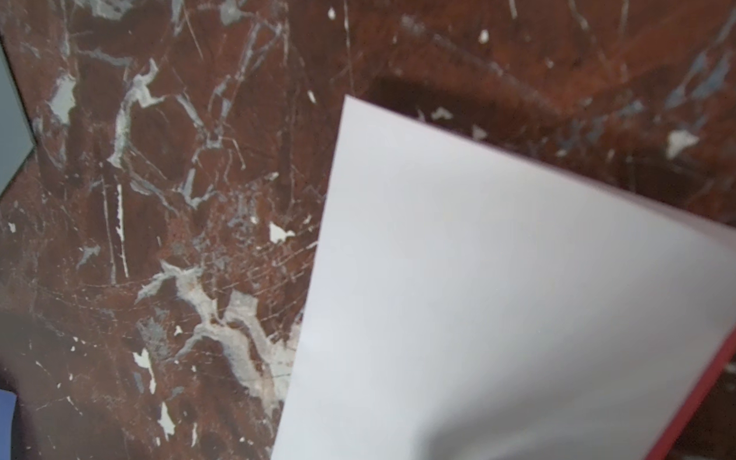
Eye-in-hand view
How far off is the spot at x=385, y=344 from whoever took this picture? Report lengths in millimetres.
=> Approximately 98 millimetres.
please estimate depth for the spot at x=405, y=433
Report lengths in millimetres.
=> Approximately 95 millimetres.
Can you measure the spot at x=171, y=111 to the spot at x=393, y=449? Report lengths in millimetres.
=> Approximately 120 millimetres.
Of the spot at x=18, y=84 and the spot at x=125, y=340, which lies nearer to the camera?
=> The spot at x=125, y=340.
Figure out the depth difference between the spot at x=171, y=111 and the closer spot at x=393, y=449
Report lengths in millimetres.
=> Approximately 45 millimetres.
How far is the spot at x=353, y=389 away from the spot at x=385, y=344? Report lengths in millimetres.
=> Approximately 17 millimetres.
